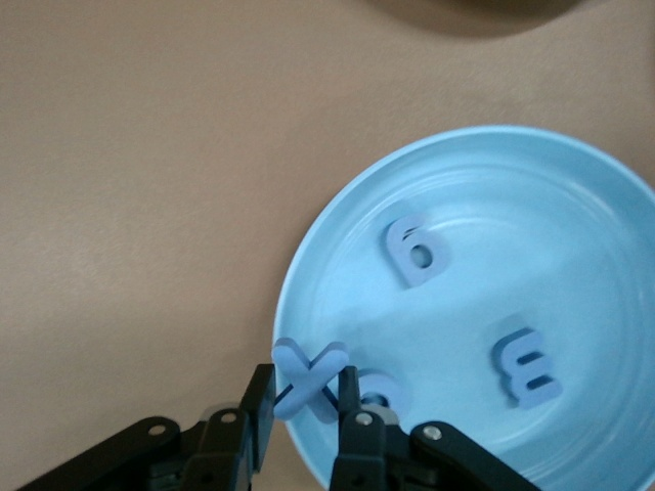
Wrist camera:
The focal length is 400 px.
| 3D dist pixel column 391, row 168 to pixel column 584, row 159 | 3.4 inches |
| viewer distance to pixel column 106, row 188 | 7.6 inches |
| pixel column 611, row 77 z-depth | 7.8 inches |
| camera range to pixel column 494, row 94 | 7.7 inches |
| camera-to-pixel column 391, row 168 distance | 6.8 inches |
| range pixel column 399, row 224 to pixel column 106, row 188 | 5.7 inches |
| range to pixel column 112, row 349 | 7.8 inches |
